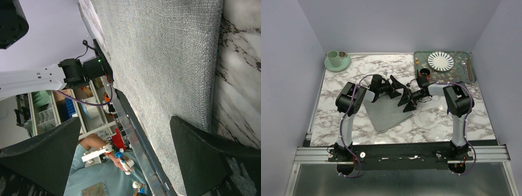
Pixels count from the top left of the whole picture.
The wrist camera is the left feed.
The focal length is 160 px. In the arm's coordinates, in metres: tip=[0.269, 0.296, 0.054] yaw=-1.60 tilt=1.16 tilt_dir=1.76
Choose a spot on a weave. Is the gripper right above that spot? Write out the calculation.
Weave: pixel (163, 53)
Where the gripper would land: (163, 103)
Error right in the picture ~ -0.018 m
Error up in the picture ~ 0.052 m
Picture right, in the arm's axes = (cos(yaw), sin(yaw)) = (cos(-1.60), sin(-1.60)) = (-0.029, -1.000)
Picture up, in the arm's axes = (-sin(yaw), cos(yaw)) = (1.000, -0.029)
Move = error right * picture right + error up * picture up = -0.018 * (-0.029, -1.000) + 0.052 * (1.000, -0.029) = (0.053, 0.016) m
Goal = tip + move = (0.269, 0.296) + (0.053, 0.016) = (0.322, 0.312) m
Length of the move = sqrt(0.053**2 + 0.016**2) = 0.055 m
Lined up (within 0.02 m)? 0.055 >= 0.02, so no
